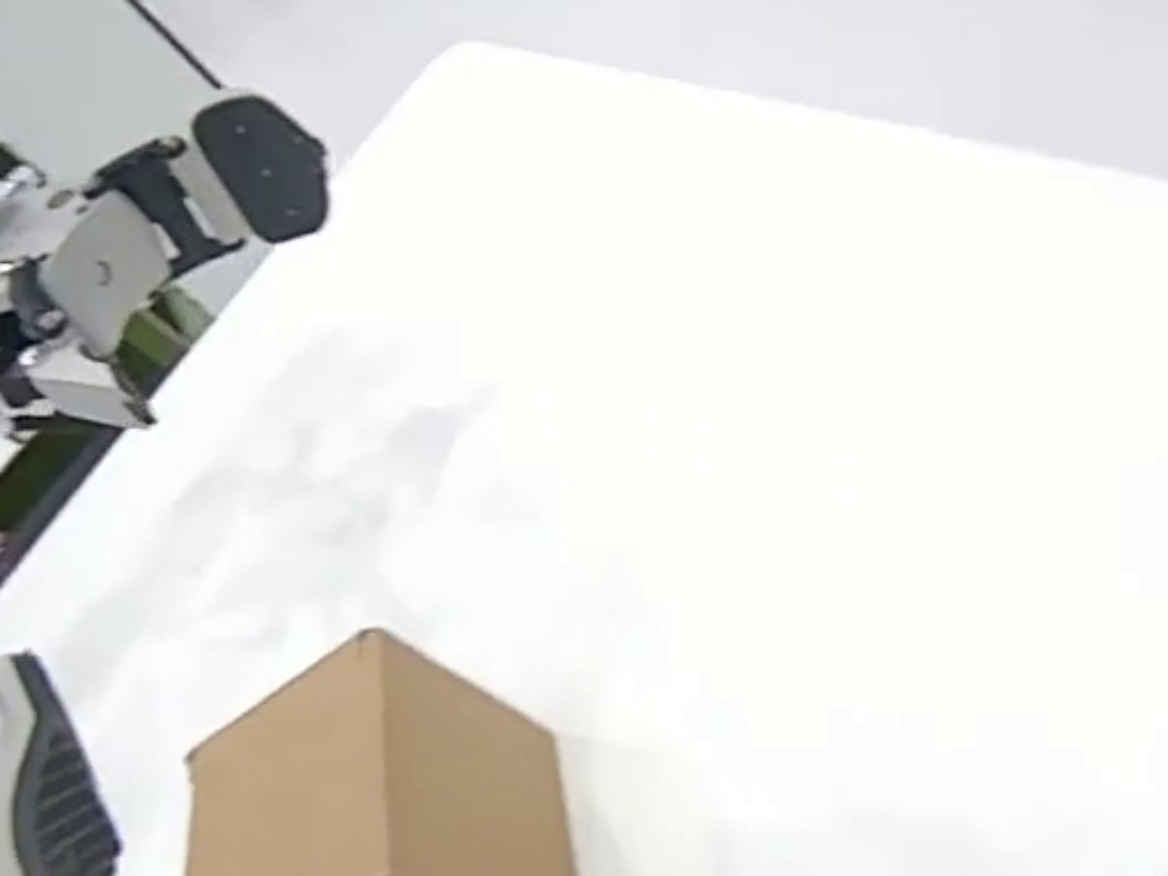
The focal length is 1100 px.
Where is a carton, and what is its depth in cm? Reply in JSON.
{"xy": [379, 849], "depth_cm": 26.6}
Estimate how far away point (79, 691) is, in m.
0.583
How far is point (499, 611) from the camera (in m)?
0.409
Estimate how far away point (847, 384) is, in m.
0.359
